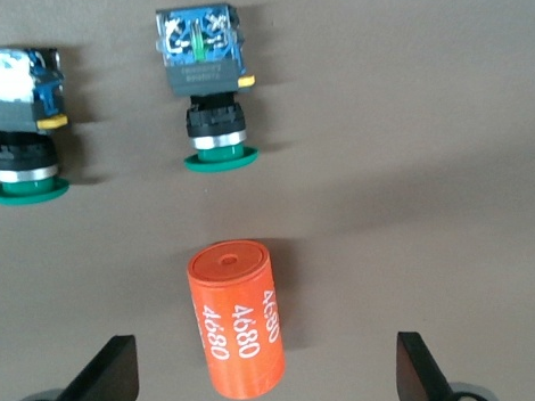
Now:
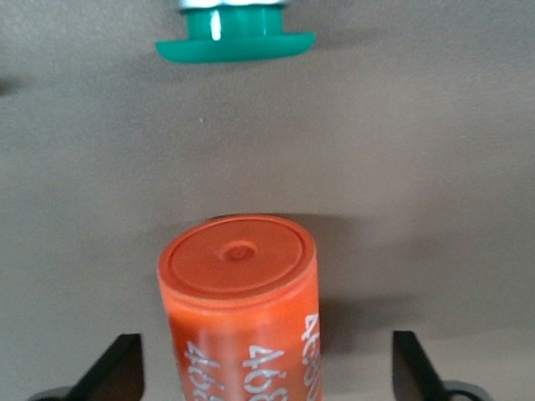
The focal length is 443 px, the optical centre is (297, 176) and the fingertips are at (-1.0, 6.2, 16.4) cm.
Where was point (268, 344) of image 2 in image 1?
[245, 304]
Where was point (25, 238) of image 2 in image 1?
[108, 259]
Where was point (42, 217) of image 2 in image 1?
[118, 246]
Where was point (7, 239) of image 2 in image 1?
[97, 260]
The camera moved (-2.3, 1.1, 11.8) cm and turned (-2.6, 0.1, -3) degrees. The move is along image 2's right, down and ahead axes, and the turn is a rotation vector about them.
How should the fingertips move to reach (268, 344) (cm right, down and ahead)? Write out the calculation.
In image 1: (245, 304)
Lens distortion: small
Corrected for the turn = (245, 304) rotated by (2.6, -0.1, 3) degrees = (239, 280)
Shift in y = 280 - 344 = -64 px
Pixels from centre = 280 - 176 = 104 px
Depth = (focal length · move down - pixels from centre · move ahead) / shift = (443 · 1.1 - 104 · 11.8) / (-64) = (487.3 - 1227.2) / (-64) = -739.9 / (-64) = 11.6 cm
Right of the camera = (x - centre x) · depth / focal length = (268 - 297) · 11.6 / 443 = -0.8 cm
Down from the camera = (y - centre y) · depth / focal length = (344 - 176) · 11.6 / 443 = 4.4 cm
From the fingertips = (right, down, depth) - fingertips = (-0.8, 4.4, 11.6) - (-1.0, 6.2, 16.4) = (0.2, -1.8, -4.8) cm
Between the fingers? no
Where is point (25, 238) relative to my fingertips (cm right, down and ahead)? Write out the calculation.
In image 1: (108, 259)
Lens distortion: small
Corrected for the turn = (108, 259) rotated by (2.6, -0.1, 3) degrees = (105, 228)
Shift in x = 105 - 25 = 80 px
Pixels from centre = 105 - 297 = -192 px
Depth = (focal length · move right - pixels from centre · move ahead) / shift = (443 · (-2.3) - (-192) · 11.8) / 80 = (-1018.9 - (-2265.6)) / 80 = 1246.7 / 80 = 15.6 cm
Right of the camera = (x - centre x) · depth / focal length = (25 - 297) · 15.6 / 443 = -9.6 cm
Down from the camera = (y - centre y) · depth / focal length = (238 - 176) · 15.6 / 443 = 2.2 cm
From the fingertips = (right, down, depth) - fingertips = (-9.6, 2.2, 15.6) - (-1.0, 6.2, 16.4) = (-8.6, -4.0, -0.8) cm
Between the fingers? no
